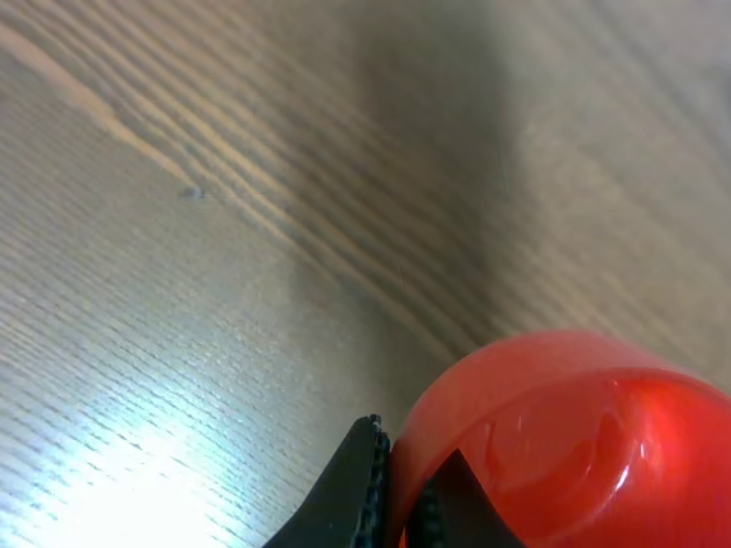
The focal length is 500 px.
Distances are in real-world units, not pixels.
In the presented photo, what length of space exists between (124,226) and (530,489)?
20.2 centimetres

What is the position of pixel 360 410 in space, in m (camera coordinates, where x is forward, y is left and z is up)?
(0.244, 0.002, -0.067)

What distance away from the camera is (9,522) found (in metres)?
0.212

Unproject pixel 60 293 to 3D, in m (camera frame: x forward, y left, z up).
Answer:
(0.221, 0.130, -0.008)

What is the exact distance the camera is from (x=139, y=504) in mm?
222

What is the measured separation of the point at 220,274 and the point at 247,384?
52mm

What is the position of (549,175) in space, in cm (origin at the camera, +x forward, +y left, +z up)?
(27.5, -10.5, 5.6)

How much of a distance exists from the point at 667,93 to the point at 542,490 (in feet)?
0.975

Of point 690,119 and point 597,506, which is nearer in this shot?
point 597,506

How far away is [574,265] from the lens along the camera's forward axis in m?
0.275

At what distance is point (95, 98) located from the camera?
22.9cm

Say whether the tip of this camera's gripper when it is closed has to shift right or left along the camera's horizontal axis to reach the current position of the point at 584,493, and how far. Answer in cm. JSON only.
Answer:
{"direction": "right", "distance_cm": 3.8}

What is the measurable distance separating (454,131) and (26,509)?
10.29 inches

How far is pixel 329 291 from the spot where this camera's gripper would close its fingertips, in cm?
15.4

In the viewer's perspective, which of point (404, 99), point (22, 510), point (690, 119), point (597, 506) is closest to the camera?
point (597, 506)

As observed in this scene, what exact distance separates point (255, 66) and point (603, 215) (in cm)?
20.8

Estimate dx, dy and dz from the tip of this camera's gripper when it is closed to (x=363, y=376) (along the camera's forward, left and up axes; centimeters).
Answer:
(15.1, 0.7, -1.7)

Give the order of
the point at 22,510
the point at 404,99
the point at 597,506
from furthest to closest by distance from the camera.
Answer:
the point at 404,99 > the point at 22,510 > the point at 597,506

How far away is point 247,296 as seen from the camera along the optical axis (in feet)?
0.777

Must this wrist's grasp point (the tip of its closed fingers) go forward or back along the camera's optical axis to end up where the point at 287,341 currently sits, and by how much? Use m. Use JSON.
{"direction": "forward", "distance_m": 0.144}

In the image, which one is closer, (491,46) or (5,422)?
(5,422)

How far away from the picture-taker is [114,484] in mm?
220

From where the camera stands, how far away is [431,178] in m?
0.260

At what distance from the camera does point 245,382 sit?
0.234 metres

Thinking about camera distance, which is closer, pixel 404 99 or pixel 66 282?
pixel 66 282

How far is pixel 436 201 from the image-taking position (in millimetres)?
259
